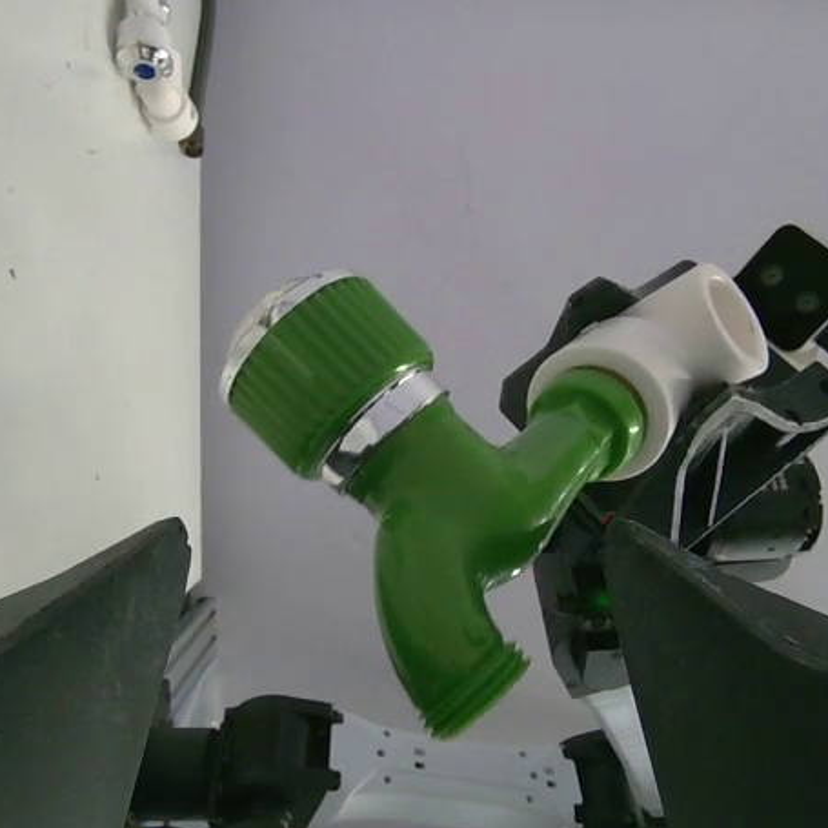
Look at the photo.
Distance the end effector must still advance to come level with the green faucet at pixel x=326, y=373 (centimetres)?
0.9 centimetres
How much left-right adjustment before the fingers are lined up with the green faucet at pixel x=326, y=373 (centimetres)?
left by 1.2 centimetres
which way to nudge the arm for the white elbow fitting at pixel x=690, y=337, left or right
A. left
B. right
B
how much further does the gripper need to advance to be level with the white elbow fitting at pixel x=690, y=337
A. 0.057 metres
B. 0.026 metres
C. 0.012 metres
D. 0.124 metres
A
